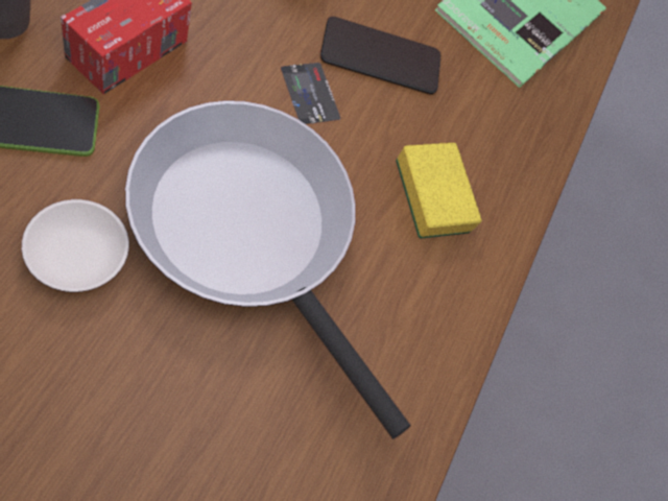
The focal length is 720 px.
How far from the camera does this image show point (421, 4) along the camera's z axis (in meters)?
0.999

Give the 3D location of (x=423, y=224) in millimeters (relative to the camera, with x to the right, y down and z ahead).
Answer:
(102, -29, 825)

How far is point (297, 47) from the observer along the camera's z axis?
2.989ft

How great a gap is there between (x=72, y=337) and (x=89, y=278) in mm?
61

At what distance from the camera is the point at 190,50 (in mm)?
866

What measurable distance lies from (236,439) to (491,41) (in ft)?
2.089

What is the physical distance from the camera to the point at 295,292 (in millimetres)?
726

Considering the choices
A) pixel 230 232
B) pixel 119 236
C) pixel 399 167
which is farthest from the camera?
pixel 399 167

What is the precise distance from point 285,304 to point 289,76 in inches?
11.72

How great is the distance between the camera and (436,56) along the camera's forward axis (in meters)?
0.956

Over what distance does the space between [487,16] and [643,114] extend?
1.251 meters

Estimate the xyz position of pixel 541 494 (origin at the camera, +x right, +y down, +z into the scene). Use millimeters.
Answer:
(435, 512, 1514)

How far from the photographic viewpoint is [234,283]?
75.5cm

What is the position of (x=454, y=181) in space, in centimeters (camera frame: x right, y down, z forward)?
(14.2, -8.2, 84.9)

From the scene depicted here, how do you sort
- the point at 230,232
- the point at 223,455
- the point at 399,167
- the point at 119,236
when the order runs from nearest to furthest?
the point at 223,455 → the point at 119,236 → the point at 230,232 → the point at 399,167

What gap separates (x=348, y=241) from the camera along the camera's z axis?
2.506 feet

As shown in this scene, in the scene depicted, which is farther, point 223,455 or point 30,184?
point 30,184

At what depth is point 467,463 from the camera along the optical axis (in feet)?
4.915

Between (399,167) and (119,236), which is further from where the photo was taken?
(399,167)

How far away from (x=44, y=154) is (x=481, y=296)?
1.661 feet

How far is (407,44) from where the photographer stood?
3.121ft

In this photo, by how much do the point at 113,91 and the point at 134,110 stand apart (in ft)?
0.108

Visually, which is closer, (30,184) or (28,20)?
(30,184)
